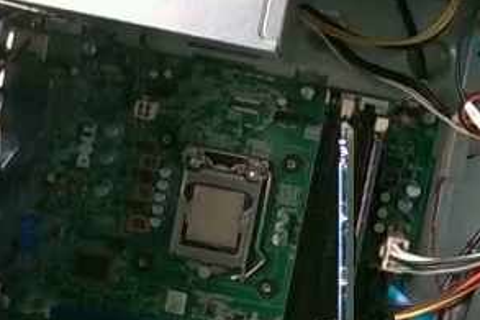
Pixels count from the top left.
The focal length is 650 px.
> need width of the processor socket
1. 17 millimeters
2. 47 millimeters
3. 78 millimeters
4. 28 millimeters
2
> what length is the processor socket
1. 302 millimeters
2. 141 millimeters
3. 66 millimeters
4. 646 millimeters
3
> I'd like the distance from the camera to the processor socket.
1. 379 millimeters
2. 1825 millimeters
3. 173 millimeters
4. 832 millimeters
1
